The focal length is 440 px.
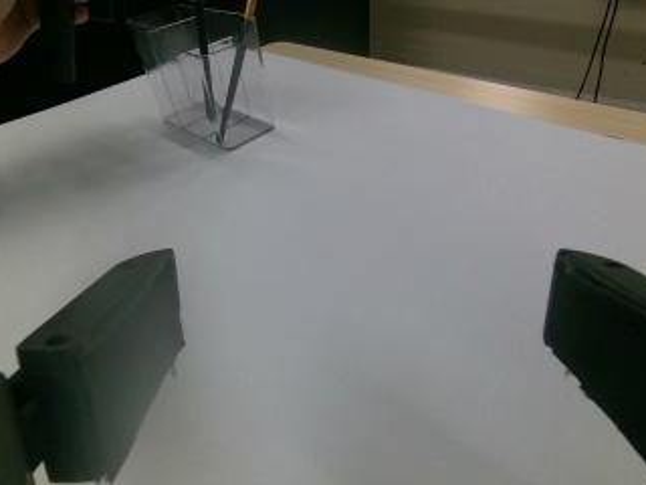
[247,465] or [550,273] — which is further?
[550,273]

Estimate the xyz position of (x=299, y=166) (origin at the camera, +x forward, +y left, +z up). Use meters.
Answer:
(0.361, 0.019, 0.062)

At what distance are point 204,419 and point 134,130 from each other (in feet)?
1.165

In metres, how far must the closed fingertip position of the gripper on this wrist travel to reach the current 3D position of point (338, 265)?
0.154

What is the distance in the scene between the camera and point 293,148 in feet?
1.268

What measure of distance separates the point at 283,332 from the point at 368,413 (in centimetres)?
6.3

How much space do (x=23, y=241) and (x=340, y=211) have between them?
23.7 centimetres

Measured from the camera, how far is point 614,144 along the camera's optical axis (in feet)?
1.092

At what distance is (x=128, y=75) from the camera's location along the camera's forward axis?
83.6cm

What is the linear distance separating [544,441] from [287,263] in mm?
162

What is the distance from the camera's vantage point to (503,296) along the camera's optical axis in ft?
0.762

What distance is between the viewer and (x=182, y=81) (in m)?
0.381

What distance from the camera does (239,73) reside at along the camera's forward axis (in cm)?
37.5

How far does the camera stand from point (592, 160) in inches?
12.62

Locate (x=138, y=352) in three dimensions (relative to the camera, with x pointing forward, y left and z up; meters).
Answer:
(0.075, 0.032, -0.019)

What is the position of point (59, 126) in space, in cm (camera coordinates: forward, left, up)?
(49.2, 29.7, 13.1)

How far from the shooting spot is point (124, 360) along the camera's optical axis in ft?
0.231

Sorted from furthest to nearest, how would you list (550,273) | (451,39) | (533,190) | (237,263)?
(451,39) → (533,190) → (237,263) → (550,273)

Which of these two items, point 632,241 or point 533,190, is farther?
point 533,190

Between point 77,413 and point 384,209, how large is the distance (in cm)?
26.0

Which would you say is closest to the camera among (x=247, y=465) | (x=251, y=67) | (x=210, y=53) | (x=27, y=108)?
(x=247, y=465)

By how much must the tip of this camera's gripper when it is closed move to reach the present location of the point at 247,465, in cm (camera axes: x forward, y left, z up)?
(6.7, 4.0, -8.5)

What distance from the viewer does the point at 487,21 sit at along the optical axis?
136.3 centimetres

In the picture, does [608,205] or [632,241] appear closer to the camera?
[632,241]

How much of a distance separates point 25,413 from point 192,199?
0.965 ft

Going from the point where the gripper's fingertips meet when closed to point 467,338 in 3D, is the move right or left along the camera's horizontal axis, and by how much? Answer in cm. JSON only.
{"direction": "right", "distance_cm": 6.1}

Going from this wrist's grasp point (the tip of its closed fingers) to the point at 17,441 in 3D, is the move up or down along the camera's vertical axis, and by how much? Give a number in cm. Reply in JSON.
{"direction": "down", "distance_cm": 1.8}
